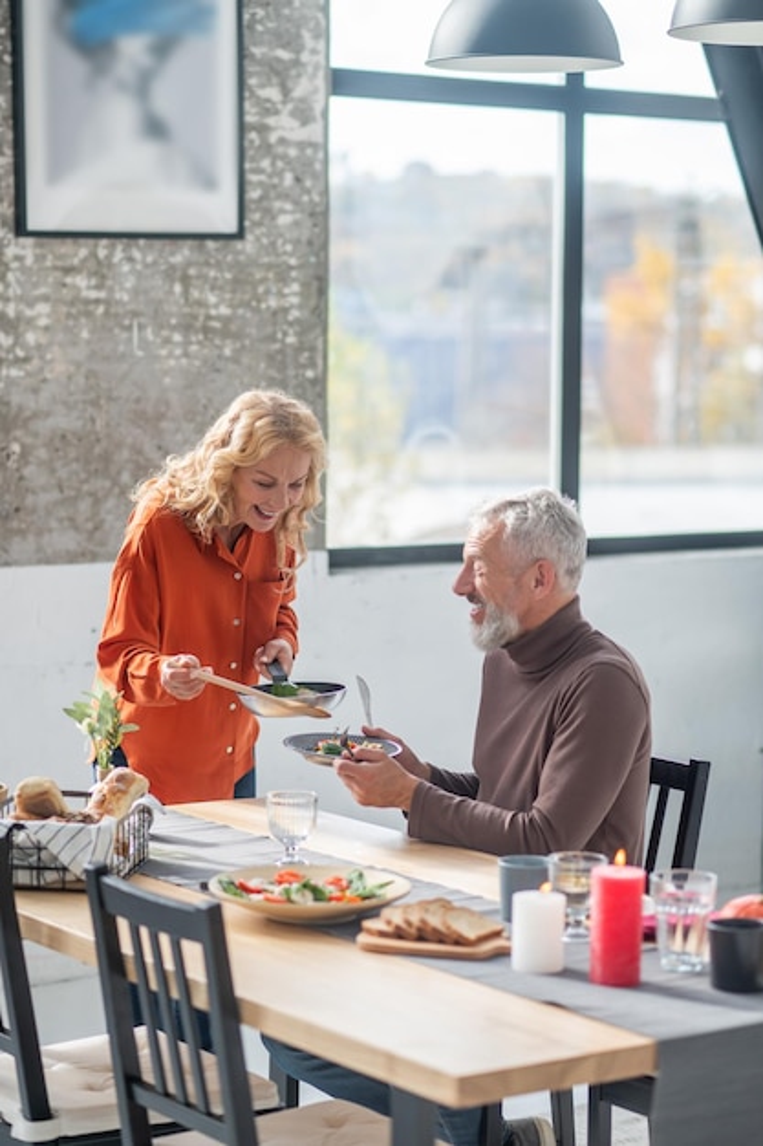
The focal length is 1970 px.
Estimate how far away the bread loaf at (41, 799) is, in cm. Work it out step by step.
Edge pixels: (13, 812), (70, 812)
Real size ≈ 8.1 cm
Size in the image = 70 - 13 = 57 px
Distance from the camera = focal length · real size / size in the image = 1970 · 8.1 / 57 = 279.9 cm
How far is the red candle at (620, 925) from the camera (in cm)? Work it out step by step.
Edge pixels: (618, 865), (612, 986)
Real size ≈ 14.1 cm
Size in the image = √((618 - 612)² + (986 - 865)²) = 121 px
Distance from the camera = focal length · real size / size in the image = 1970 · 14.1 / 121 = 229.6 cm
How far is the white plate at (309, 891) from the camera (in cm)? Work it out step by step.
Edge pixels: (208, 888), (410, 888)
Real size ≈ 26.1 cm
Size in the image = 410 - 208 = 202 px
Distance from the camera = focal length · real size / size in the image = 1970 · 26.1 / 202 = 254.5 cm
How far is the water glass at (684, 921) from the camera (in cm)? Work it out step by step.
Edge pixels: (683, 869), (683, 973)
Real size ≈ 12.3 cm
Size in the image = 973 - 869 = 104 px
Distance from the camera = focal length · real size / size in the image = 1970 · 12.3 / 104 = 233.0 cm
